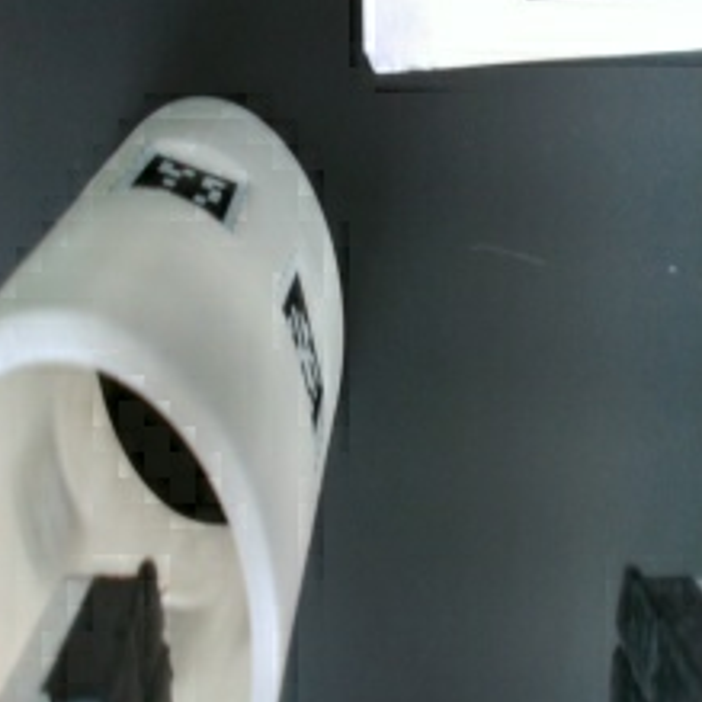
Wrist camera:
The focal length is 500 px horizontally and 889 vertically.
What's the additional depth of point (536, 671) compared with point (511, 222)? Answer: ~2.8cm.
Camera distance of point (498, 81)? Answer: ~16.7cm.
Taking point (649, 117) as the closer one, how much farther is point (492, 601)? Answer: ~2.6cm.
